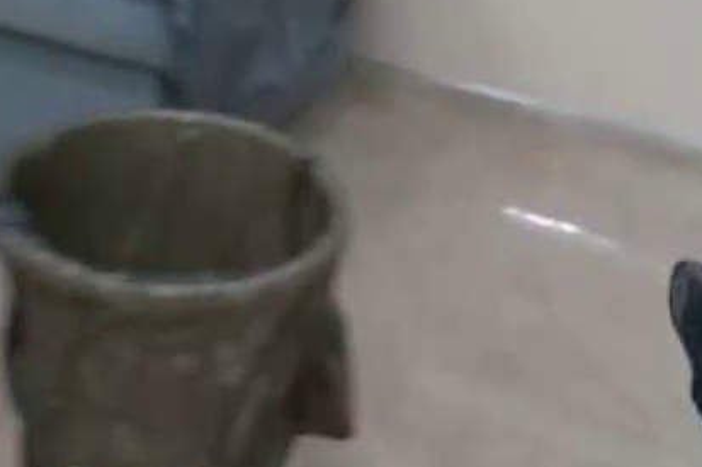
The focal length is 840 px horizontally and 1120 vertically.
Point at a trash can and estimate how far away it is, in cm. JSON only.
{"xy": [164, 377], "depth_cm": 48.1}
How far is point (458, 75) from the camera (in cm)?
157.0
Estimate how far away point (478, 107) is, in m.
1.486
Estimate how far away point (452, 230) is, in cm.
113.8
